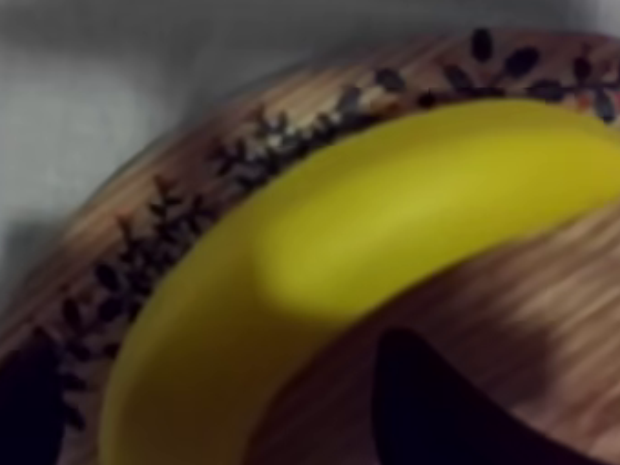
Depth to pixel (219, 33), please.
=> Approx. 16.8 centimetres.
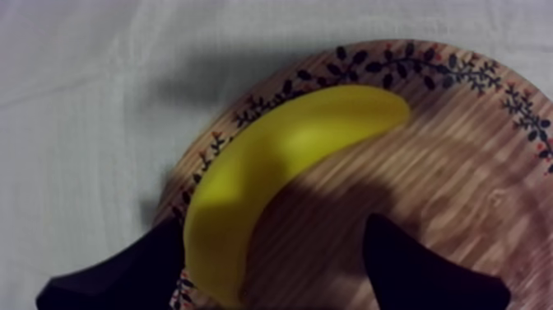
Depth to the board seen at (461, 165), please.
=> Approx. 15.5 centimetres.
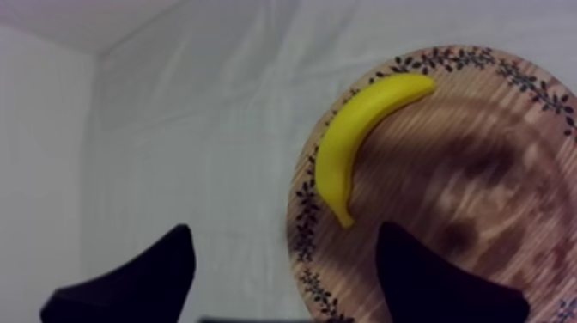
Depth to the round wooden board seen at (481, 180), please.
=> Approx. 25.0 centimetres.
